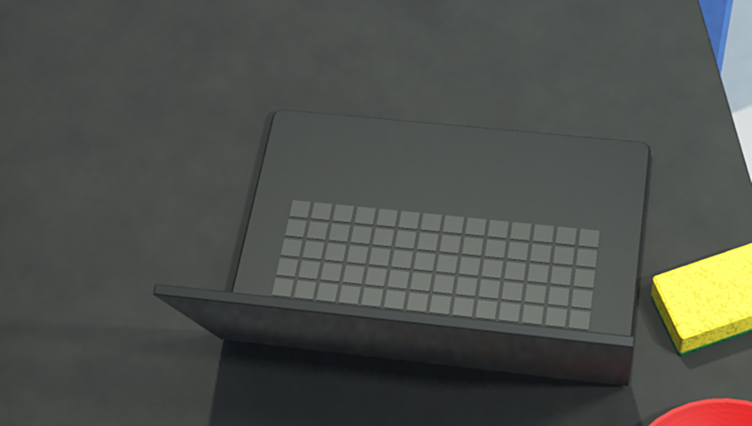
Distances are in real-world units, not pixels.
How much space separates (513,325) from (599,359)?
0.096 m

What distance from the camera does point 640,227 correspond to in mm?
1315

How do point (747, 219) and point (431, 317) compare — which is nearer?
point (431, 317)

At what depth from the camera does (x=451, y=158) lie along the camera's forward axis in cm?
136.5

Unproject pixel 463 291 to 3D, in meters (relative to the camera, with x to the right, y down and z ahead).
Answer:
(0.072, 0.065, 1.299)

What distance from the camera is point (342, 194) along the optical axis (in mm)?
1357

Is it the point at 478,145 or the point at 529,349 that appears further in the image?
the point at 478,145

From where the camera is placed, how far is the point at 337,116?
139.8cm

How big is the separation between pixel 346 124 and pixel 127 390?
302mm

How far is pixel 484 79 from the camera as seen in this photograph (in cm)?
141.8

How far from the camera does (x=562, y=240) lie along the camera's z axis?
4.311 feet

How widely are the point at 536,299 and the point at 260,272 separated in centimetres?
23.2

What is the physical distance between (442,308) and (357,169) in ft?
0.508

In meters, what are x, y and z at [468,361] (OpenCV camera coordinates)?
(0.072, 0.116, 1.233)

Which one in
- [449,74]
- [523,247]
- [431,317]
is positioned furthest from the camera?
[449,74]

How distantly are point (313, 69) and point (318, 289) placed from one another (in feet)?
0.766

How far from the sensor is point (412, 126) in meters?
1.386

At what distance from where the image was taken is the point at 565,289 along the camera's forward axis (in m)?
1.291

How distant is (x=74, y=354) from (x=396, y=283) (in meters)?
0.276

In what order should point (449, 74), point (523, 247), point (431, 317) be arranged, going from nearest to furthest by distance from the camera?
point (431, 317) → point (523, 247) → point (449, 74)

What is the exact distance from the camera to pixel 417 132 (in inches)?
54.40

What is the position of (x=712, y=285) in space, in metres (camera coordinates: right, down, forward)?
(0.268, 0.058, 1.255)
